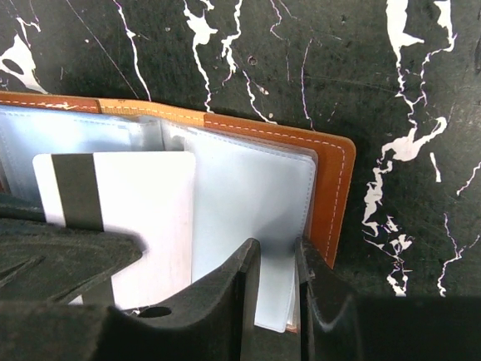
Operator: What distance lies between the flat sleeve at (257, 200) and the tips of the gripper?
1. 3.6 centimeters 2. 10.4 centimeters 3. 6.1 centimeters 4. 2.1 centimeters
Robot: 4
